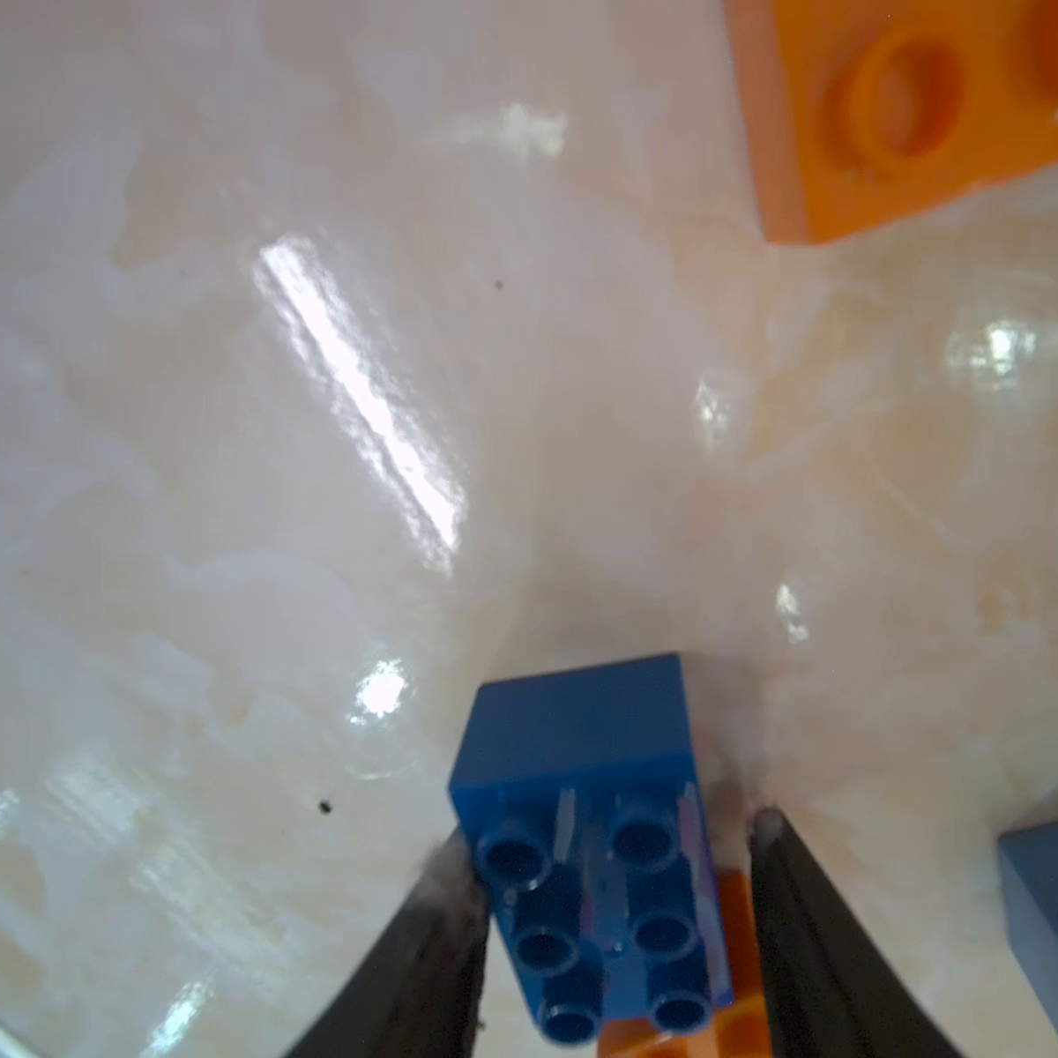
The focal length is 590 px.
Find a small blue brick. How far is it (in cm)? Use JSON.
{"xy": [572, 787], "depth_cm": 7.5}
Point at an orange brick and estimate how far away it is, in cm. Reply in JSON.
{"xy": [902, 100], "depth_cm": 5.1}
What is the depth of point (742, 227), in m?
0.07
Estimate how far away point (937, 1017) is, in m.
0.12
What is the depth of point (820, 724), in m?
0.10
